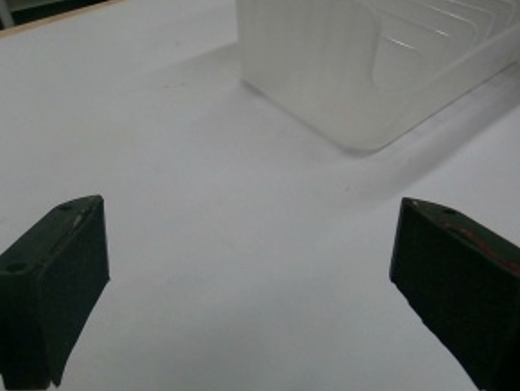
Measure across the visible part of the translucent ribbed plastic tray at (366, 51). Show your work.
True span ≈ 20.6 cm
Opposite edges: (242, 65), (506, 65)
Apparent span = 506 − 242 = 264 px
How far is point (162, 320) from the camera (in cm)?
17.9
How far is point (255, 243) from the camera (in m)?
0.206
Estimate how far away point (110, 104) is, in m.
0.295
